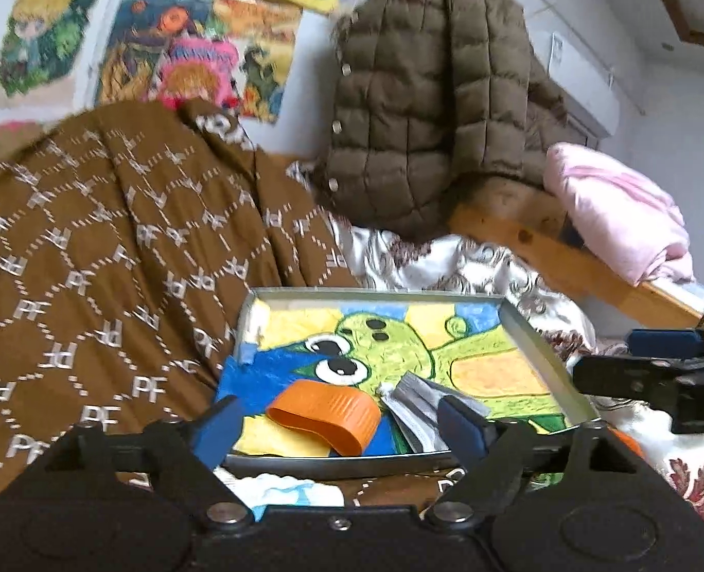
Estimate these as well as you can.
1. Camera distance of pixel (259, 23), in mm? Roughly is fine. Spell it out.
eight hundred seventy-four millimetres
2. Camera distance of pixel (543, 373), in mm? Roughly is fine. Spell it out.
four hundred twenty-one millimetres
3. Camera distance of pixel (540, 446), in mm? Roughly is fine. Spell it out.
eighty-one millimetres
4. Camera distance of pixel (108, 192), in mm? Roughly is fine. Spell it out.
four hundred thirty-six millimetres
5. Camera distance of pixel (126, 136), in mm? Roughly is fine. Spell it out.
five hundred twenty-six millimetres
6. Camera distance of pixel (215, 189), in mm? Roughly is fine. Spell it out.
five hundred twenty-nine millimetres
